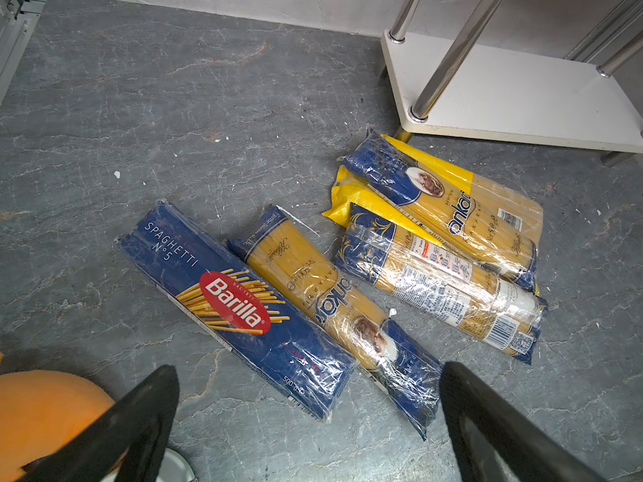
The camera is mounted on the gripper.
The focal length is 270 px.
Question: If you stretched a string from the surface at (410, 280) straight to the surface at (409, 330), how long would it be (millimeters)? Digits only.
Answer: 59

Question: Is the surface at (409, 330) less than 200 mm away from where the picture was taken?
Answer: no

Question: What distance separates the surface at (472, 261) from the camera (millimeters)? Digits only.
Answer: 357

Question: For this image, determine the depth of the surface at (615, 126). Use millimeters. Digits only.
Answer: 488

